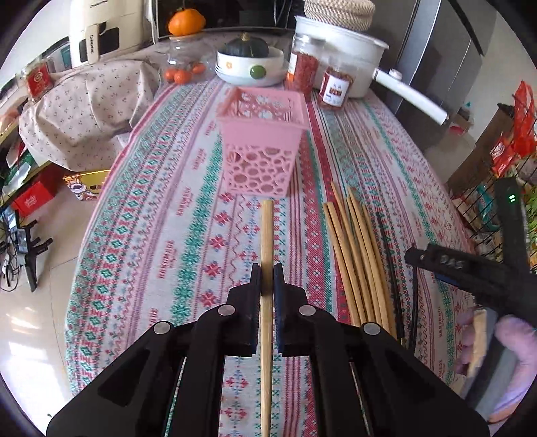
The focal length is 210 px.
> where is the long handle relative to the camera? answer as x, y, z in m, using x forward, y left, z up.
(0.326, -0.333, 0.283)
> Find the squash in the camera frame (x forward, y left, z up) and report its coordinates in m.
(0.321, 0.049, 0.358)
